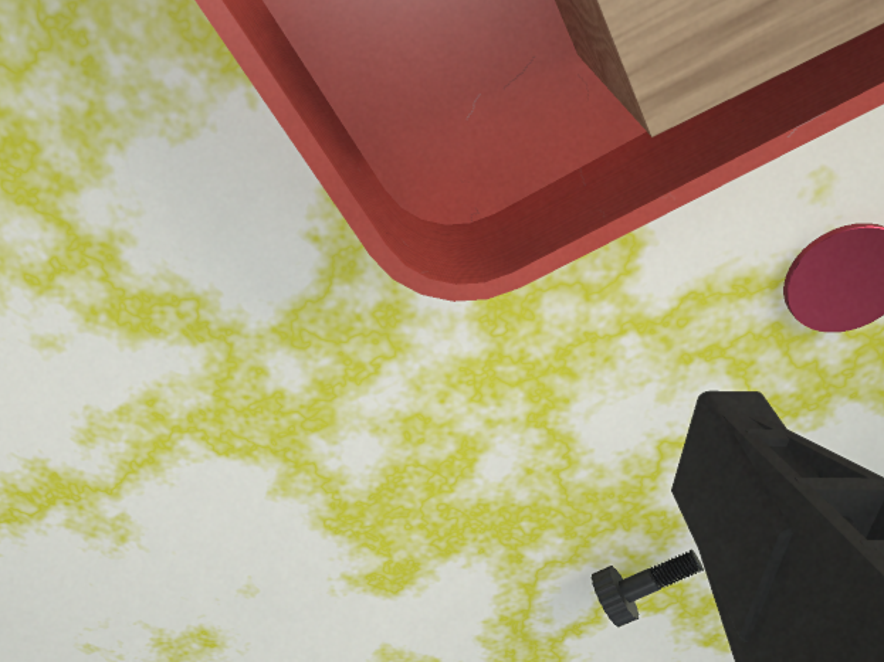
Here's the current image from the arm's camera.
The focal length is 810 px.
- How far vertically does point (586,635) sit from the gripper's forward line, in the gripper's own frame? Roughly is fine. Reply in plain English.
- Approximately 116 mm down.
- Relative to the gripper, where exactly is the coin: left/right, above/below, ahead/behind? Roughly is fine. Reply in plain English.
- That's 106 mm to the right, 1 mm up and 51 mm forward.
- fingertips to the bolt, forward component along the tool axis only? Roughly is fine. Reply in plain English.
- It's 44 mm.
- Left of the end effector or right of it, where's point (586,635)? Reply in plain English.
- Right, judging by the image.
